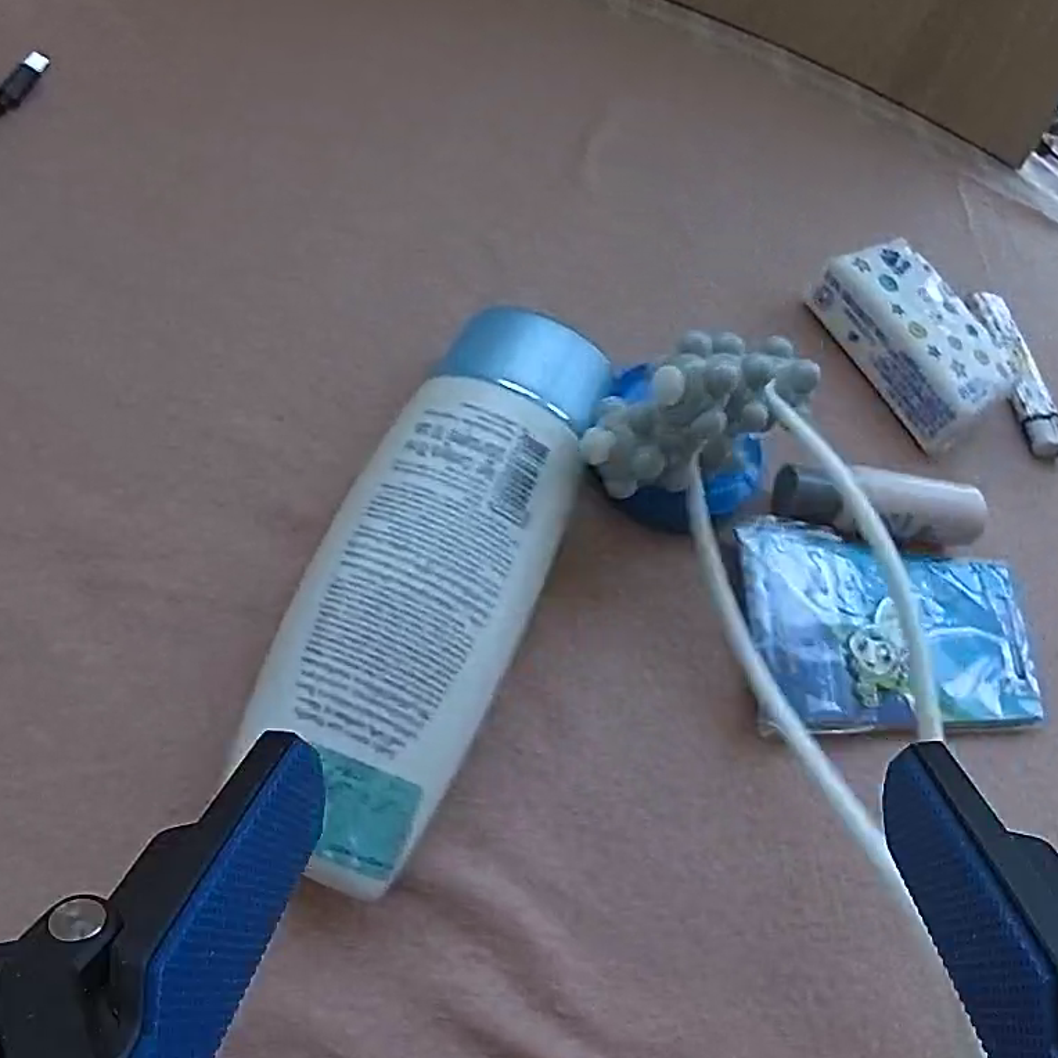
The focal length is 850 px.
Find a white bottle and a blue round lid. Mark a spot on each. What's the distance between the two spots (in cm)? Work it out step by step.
White bottle: pixel (410, 605), depth: about 16.5 cm
Blue round lid: pixel (518, 349), depth: about 20.7 cm
Gap in the image plane: about 6.1 cm
Depth gap = 20.7 - 16.5 = 4.2 cm
Total distance = sqrt(gap in the image plane^2 + depth gap^2) = sqrt(6.1^2 + 4.2^2) = 7.4 cm
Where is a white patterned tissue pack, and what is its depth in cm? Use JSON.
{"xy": [903, 324], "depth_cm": 27.5}
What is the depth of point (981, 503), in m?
0.26
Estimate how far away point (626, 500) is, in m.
0.22
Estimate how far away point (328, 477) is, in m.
0.20
